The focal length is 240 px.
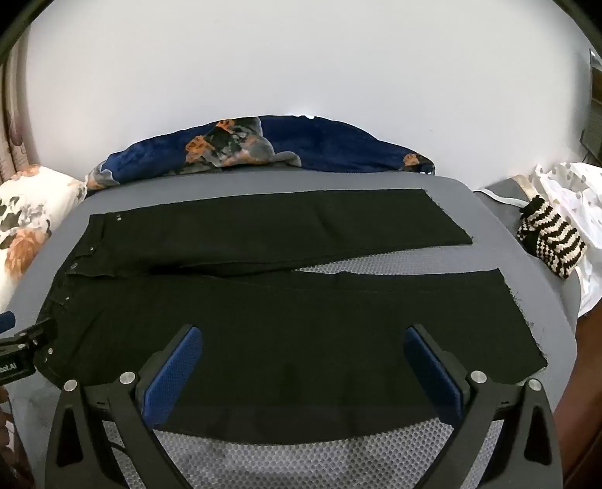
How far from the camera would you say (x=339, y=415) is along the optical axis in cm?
17.1

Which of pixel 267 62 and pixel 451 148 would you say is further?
pixel 451 148

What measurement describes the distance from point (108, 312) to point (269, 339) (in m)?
0.228

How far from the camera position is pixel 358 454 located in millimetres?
140

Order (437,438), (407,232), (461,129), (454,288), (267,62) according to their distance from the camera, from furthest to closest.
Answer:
1. (461,129)
2. (267,62)
3. (407,232)
4. (454,288)
5. (437,438)

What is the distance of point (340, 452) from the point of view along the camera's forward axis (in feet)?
0.468

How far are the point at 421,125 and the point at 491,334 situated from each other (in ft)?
1.923

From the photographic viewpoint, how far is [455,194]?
1.682 ft

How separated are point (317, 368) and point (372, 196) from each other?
14.32 inches

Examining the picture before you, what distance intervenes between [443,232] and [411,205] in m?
0.095

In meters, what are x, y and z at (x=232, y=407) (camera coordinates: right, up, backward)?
(-0.063, -0.147, -0.174)

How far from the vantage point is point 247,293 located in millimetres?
277

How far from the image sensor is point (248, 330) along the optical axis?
24.0 cm

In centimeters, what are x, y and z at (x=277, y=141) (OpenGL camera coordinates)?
(-5.5, 23.6, -51.2)

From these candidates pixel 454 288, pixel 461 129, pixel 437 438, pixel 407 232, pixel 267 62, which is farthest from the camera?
pixel 461 129

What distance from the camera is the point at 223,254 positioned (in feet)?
1.037

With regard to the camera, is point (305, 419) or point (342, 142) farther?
point (342, 142)

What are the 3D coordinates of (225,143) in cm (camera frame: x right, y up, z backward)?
(-18.1, 24.3, -51.7)

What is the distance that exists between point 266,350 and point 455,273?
288mm

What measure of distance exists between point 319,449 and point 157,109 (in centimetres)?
79.5

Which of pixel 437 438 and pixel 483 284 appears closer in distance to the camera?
pixel 437 438

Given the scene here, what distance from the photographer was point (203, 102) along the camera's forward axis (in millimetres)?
522

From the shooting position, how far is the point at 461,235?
0.379 m
